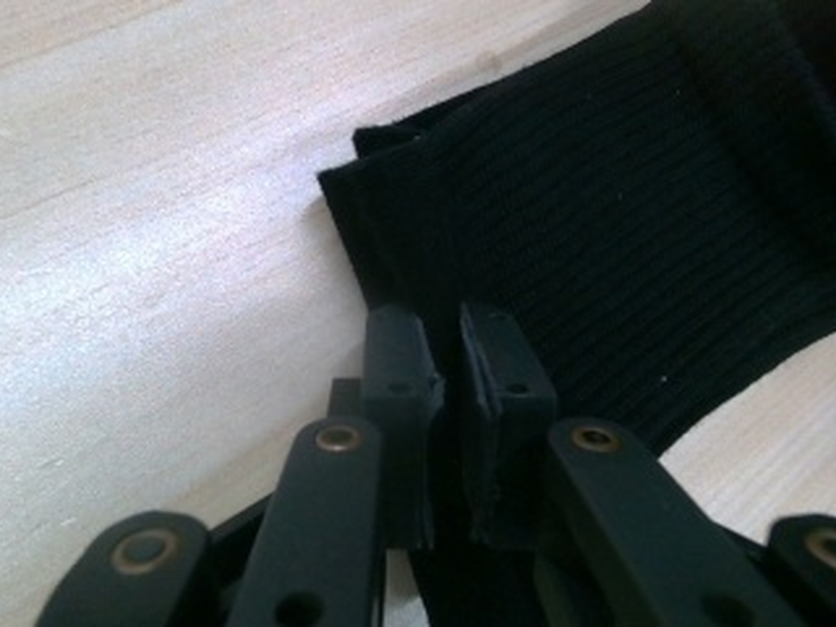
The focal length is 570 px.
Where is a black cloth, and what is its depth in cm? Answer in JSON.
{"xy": [667, 194], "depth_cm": 11.0}
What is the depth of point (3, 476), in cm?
9.6
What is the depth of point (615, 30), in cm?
11.4
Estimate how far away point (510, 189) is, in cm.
9.9
